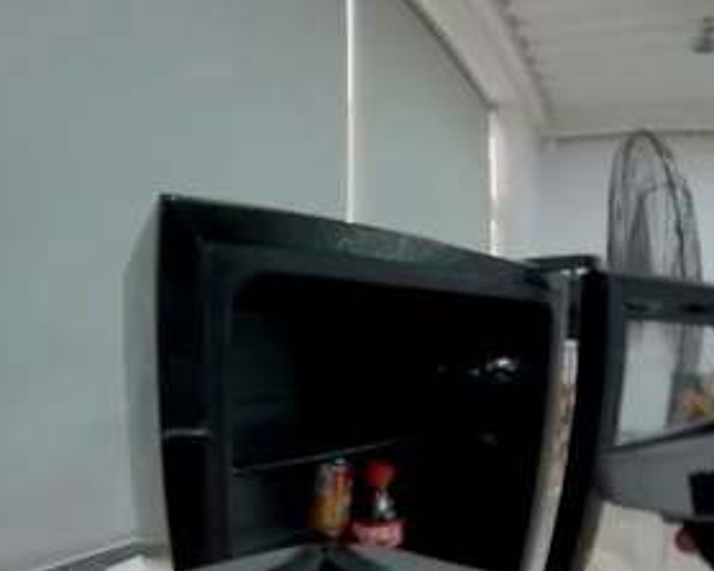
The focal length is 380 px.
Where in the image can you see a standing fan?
[646, 224]

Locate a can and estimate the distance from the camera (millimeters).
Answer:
(333, 500), 497 millimeters

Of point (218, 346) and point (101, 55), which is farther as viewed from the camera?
point (101, 55)

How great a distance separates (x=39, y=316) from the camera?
0.54 meters

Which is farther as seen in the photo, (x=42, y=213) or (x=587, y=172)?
(x=587, y=172)

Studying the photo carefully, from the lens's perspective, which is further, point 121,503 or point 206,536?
point 121,503

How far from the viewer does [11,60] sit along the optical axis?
0.50m

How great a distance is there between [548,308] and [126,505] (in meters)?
0.82

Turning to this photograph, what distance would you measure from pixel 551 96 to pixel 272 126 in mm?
3183

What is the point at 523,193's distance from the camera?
2934mm

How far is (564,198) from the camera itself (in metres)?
3.41

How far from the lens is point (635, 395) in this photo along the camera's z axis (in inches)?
13.47

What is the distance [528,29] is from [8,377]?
323.8cm

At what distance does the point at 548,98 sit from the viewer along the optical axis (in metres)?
3.27

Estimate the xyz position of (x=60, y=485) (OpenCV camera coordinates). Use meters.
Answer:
(-0.545, 0.351, 0.525)

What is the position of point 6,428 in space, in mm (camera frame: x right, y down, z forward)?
(-591, 221, 469)

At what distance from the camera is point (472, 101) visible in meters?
2.48

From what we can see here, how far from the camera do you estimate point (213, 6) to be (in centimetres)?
86.4

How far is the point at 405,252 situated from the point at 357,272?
0.04 meters
